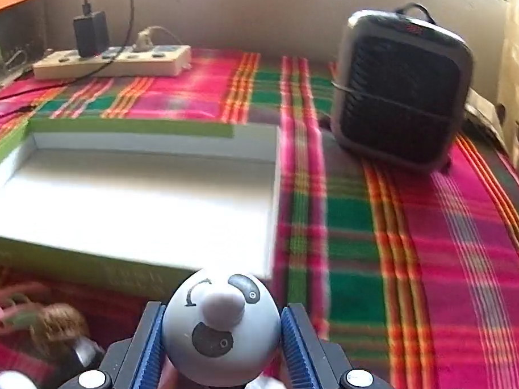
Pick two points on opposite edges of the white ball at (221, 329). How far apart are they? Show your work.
Real size ≈ 3.8 cm
Edge pixels: (221, 272), (221, 387)
Size in pixels = 387 - 272 = 115 px
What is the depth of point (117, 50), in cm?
47.3
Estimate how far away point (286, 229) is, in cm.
23.7
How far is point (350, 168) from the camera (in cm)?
28.8
